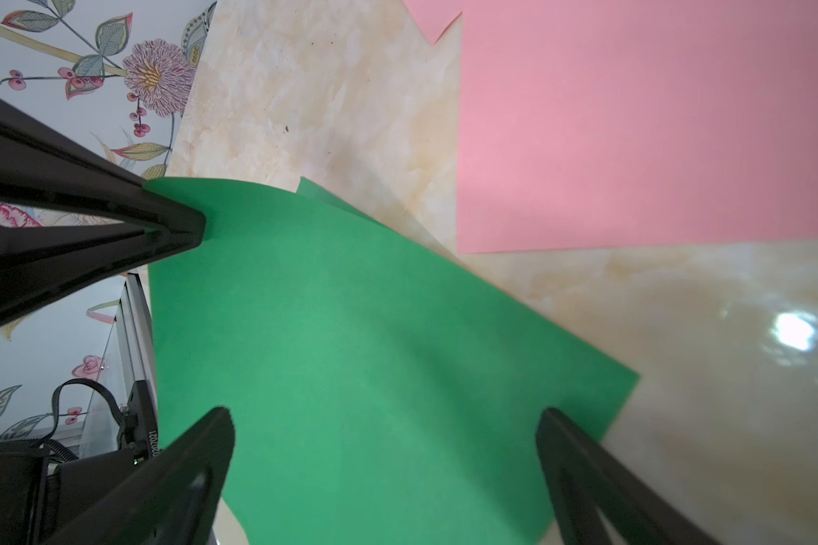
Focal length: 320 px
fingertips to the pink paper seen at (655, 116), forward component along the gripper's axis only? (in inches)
1.3 in
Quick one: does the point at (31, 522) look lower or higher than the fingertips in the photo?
Lower
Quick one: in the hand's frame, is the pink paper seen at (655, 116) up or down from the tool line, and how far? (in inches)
Up: 3.1 in
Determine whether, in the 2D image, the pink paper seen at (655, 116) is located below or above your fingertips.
Above
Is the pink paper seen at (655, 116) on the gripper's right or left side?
Right
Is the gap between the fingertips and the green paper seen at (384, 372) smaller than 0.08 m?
Yes
